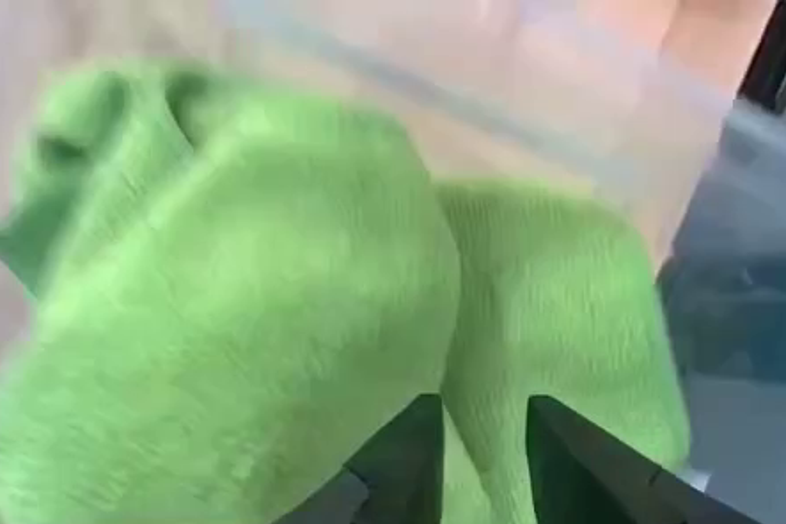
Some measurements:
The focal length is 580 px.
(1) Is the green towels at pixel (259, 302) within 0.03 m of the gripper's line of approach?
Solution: no
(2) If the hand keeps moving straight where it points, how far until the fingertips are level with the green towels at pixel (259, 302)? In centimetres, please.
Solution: 1.5
